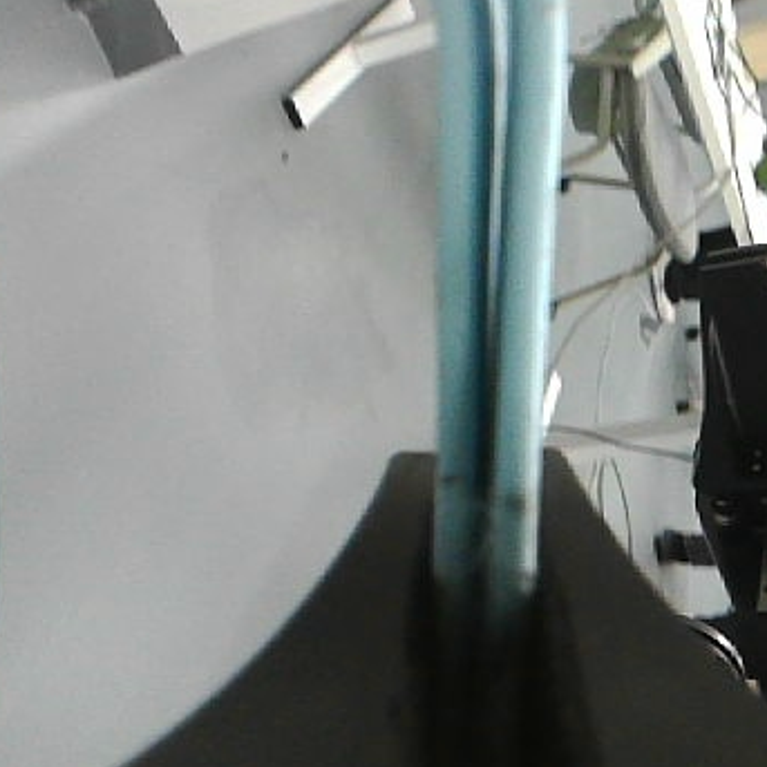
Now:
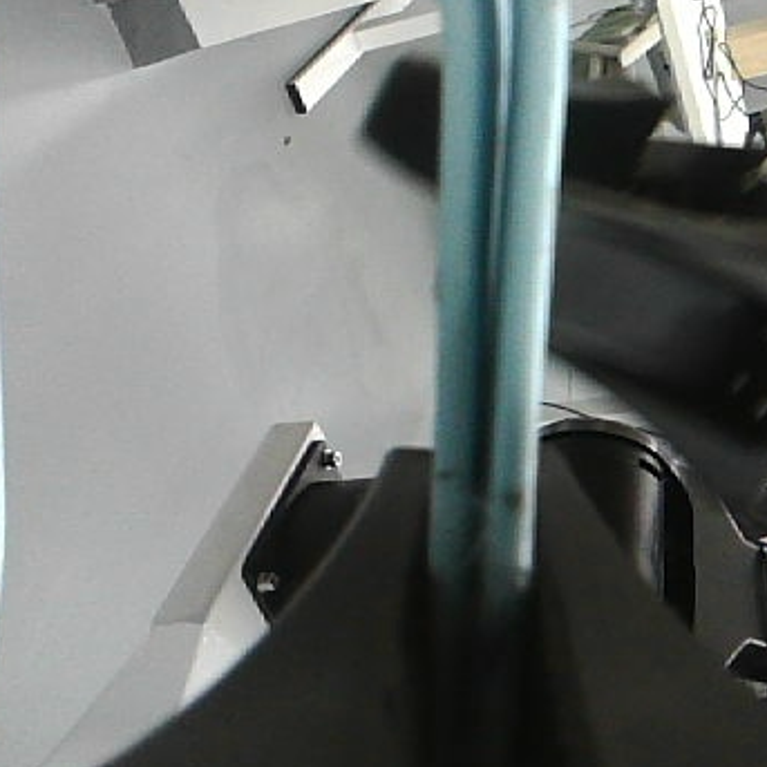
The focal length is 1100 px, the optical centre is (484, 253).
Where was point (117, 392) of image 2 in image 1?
[100, 414]
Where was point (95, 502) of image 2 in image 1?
[76, 530]
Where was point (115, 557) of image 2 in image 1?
[99, 590]
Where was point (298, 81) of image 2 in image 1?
[295, 96]
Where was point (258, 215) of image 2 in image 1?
[254, 232]
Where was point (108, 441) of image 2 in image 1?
[90, 466]
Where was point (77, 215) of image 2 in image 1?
[53, 229]
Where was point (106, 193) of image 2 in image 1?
[86, 206]
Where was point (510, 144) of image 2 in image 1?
moved
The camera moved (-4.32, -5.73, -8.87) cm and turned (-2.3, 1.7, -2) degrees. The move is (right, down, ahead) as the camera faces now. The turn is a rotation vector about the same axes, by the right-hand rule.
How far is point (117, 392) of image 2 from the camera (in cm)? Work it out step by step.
Same point in image 1: (100, 414)
Lens distortion: small
With the camera's turn undone = (100, 414) rotated by (2.3, -1.7, 2) degrees = (60, 357)
Parallax in x = 60 - 117 = -57 px
Pixels from centre = 60 - 484 = -424 px
Depth = (focal length × move right - pixels from centre × move ahead) / parallax = (1100 × (-4.32) - (-424) × (-8.87)) / (-57) = (-4752 - 3760.88) / (-57) = -8512.88 / (-57) = 149.3 cm
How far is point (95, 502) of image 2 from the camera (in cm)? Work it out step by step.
Same point in image 1: (76, 530)
Lens distortion: small
With the camera's turn undone = (76, 530) rotated by (2.3, -1.7, 2) degrees = (34, 471)
Parallax in x = 34 - 95 = -61 px
Pixels from centre = 34 - 484 = -450 px
Depth = (focal length × move right - pixels from centre × move ahead) / parallax = (1100 × (-4.32) - (-450) × (-8.87)) / (-61) = (-4752 - 3991.5) / (-61) = -8743.5 / (-61) = 143.3 cm
